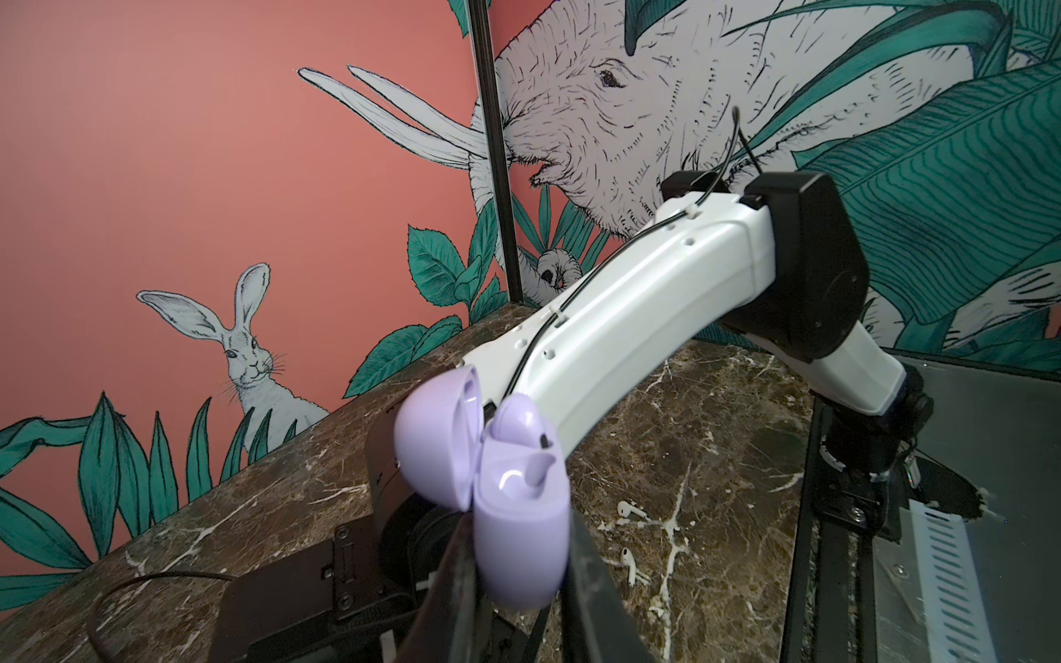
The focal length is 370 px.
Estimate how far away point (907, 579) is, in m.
0.348
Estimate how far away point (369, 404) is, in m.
0.726
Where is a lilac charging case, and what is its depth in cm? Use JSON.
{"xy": [528, 509], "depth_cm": 7.0}
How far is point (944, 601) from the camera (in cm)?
33.0
